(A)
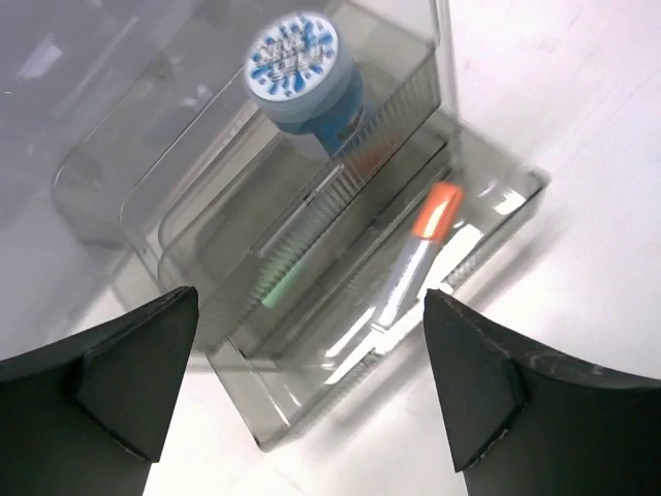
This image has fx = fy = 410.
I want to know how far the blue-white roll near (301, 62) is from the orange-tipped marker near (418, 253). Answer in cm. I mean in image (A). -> about 14.4 cm
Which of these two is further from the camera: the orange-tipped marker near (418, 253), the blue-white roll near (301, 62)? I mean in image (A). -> the orange-tipped marker
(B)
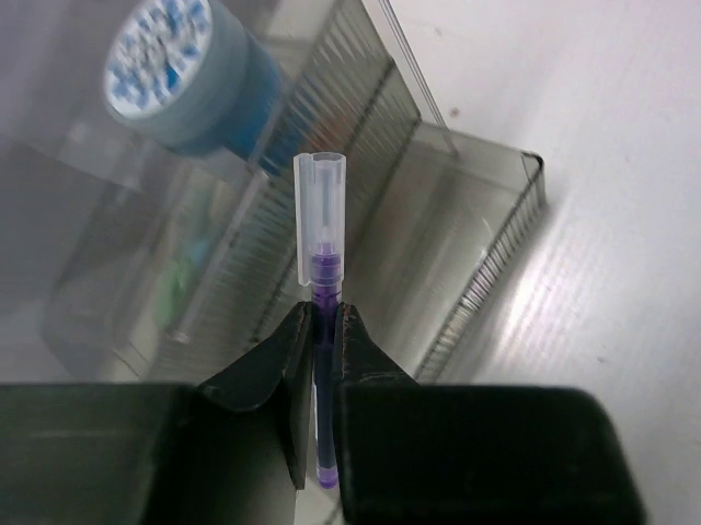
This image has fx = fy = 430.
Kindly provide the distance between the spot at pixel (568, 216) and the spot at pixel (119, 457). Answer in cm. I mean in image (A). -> about 34.0 cm
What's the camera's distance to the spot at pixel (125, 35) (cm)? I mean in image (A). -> about 34.4 cm
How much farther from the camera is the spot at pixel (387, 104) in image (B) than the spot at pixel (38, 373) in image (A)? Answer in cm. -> 14.8 cm
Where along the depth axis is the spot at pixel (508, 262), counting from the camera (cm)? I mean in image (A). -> about 32.7 cm
